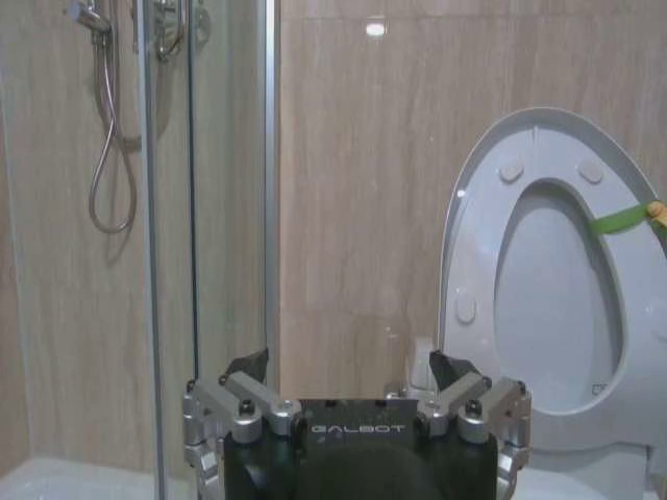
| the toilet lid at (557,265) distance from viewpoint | 63 cm |
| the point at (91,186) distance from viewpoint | 104 cm |
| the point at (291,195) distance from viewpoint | 101 cm |
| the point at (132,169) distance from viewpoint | 101 cm |
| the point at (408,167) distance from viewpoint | 94 cm |
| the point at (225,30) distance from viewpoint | 73 cm |
